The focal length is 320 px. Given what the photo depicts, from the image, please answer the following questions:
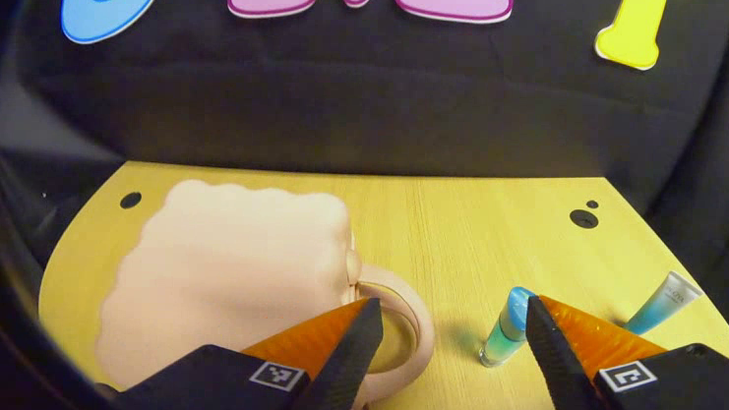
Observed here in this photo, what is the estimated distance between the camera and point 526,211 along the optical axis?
0.501m

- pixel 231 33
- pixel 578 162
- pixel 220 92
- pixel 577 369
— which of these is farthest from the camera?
pixel 578 162

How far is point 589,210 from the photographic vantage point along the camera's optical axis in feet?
1.583

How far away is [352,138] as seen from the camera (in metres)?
0.508

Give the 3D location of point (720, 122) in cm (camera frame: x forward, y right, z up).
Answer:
(32.1, 72.6, 16.8)

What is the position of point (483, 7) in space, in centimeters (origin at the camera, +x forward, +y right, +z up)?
(29.9, 12.9, 27.4)

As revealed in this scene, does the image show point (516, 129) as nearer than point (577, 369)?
No

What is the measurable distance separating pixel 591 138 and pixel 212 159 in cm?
73.6

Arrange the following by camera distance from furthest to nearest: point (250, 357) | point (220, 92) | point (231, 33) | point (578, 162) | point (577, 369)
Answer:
point (578, 162)
point (220, 92)
point (231, 33)
point (250, 357)
point (577, 369)

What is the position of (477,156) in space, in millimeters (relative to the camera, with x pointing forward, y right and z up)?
(525, 196, 95)

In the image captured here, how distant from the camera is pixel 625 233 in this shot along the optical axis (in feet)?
1.387

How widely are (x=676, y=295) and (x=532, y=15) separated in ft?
1.411

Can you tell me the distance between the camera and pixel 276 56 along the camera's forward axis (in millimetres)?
376

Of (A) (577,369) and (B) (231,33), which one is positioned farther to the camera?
(B) (231,33)

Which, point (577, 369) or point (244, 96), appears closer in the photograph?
point (577, 369)

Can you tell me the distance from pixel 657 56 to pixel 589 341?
0.561 m

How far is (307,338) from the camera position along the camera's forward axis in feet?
0.385

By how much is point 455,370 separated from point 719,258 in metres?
0.705

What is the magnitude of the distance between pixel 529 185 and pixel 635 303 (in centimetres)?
33.3

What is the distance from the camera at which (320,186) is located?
1.917 ft

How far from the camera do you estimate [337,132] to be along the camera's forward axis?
0.497 meters

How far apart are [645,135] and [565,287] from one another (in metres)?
0.404

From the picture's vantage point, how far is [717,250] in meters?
0.382
